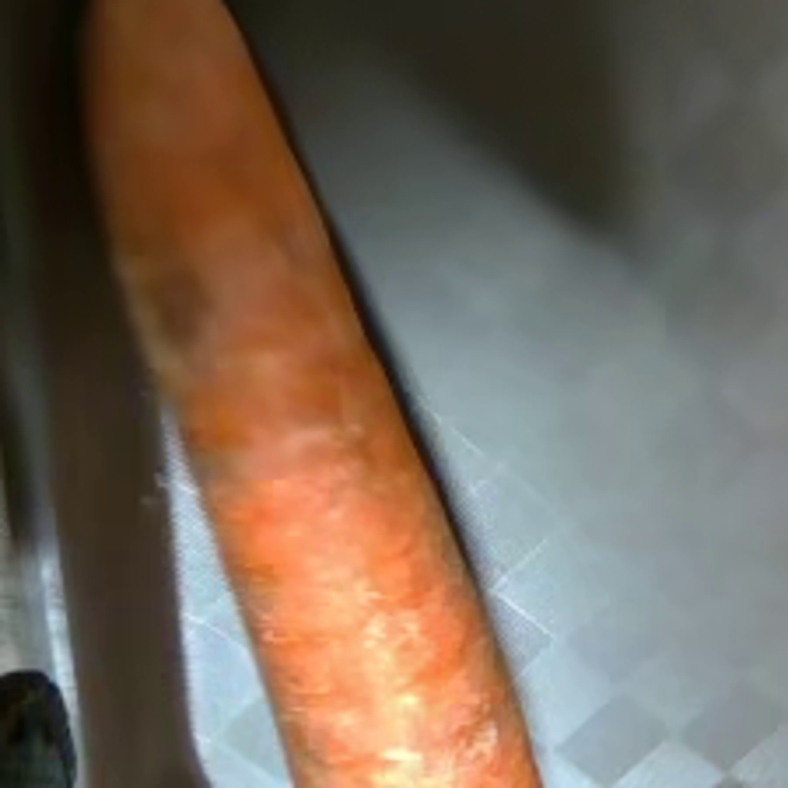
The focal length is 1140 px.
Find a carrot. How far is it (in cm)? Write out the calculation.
Location: (358, 604)
Edges: (196, 478), (395, 411)
Apparent size = √((395 − 196)² + (478 − 411)²) = 210 px
True size ≈ 2.0 cm
Distance from the camera = focal length × true size ÷ apparent size = 1140 × 2.0 ÷ 210 = 10.9 cm
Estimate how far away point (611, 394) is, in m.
0.134
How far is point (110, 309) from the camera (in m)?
0.118
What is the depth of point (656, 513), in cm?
14.2
